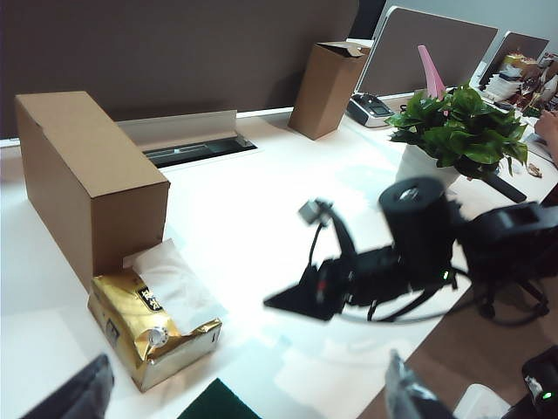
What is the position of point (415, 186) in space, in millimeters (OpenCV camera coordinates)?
(125, -24, 385)

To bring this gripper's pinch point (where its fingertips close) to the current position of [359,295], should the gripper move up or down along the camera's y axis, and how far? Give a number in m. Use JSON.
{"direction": "down", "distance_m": 0.050}

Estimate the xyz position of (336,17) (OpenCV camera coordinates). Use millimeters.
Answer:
(138, -526, 1086)

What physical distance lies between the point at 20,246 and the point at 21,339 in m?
0.15

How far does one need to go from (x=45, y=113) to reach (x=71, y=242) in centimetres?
16.7

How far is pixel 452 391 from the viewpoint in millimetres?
1570

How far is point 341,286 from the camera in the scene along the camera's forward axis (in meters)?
0.40

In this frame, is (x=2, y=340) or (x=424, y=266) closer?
(x=424, y=266)

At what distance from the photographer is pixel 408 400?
81 millimetres

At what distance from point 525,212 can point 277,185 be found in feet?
1.81

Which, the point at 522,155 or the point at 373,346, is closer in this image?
the point at 373,346

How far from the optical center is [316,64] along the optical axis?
1.03m

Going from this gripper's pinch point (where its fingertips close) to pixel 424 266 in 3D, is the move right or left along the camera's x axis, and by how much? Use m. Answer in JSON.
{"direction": "right", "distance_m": 0.140}

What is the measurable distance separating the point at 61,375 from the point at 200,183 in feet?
1.43

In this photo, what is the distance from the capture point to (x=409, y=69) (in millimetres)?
1567

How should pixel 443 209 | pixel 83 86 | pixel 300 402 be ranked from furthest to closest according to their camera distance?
pixel 83 86 → pixel 300 402 → pixel 443 209

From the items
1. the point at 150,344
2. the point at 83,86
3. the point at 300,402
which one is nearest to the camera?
the point at 150,344

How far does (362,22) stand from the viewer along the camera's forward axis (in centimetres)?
333.9

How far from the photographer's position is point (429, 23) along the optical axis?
1438 millimetres

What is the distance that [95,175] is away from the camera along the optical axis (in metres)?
0.44

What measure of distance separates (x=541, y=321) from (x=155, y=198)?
229.7 centimetres

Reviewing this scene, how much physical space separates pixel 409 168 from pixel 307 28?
1.463 ft

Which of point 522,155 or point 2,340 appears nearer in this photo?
point 2,340

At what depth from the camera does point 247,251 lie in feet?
2.21

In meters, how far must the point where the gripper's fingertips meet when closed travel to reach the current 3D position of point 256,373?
0.44

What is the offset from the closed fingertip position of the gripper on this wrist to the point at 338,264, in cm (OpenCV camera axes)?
(6.4, 1.8, 32.0)

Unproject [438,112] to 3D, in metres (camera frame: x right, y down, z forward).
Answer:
(0.355, -0.230, 0.930)
